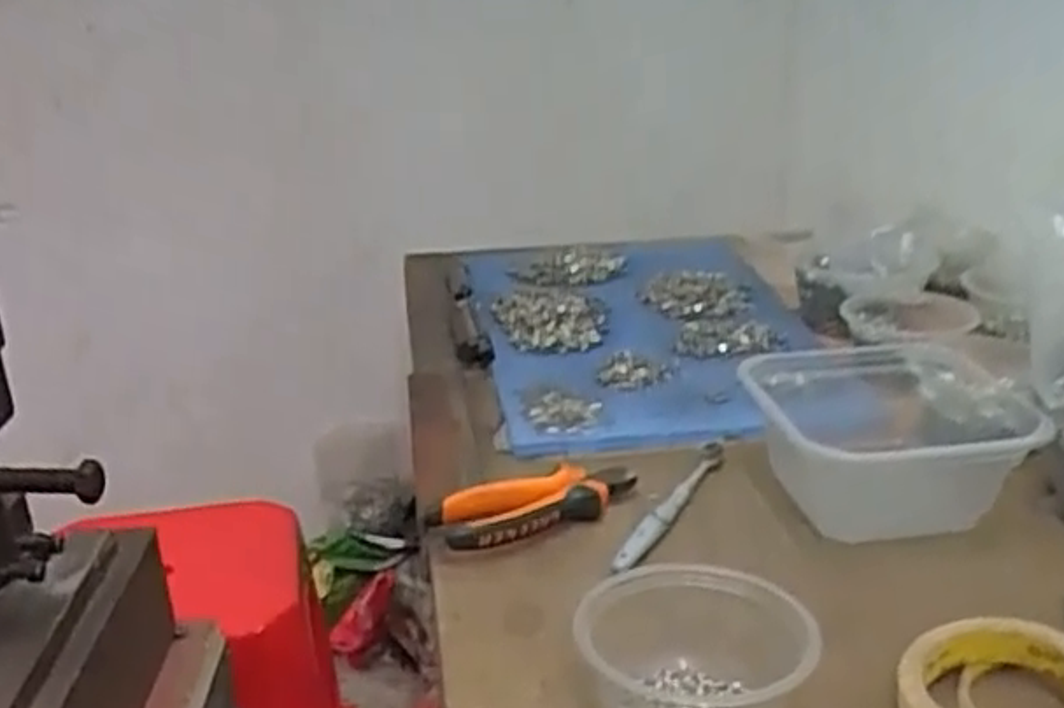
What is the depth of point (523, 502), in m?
0.712
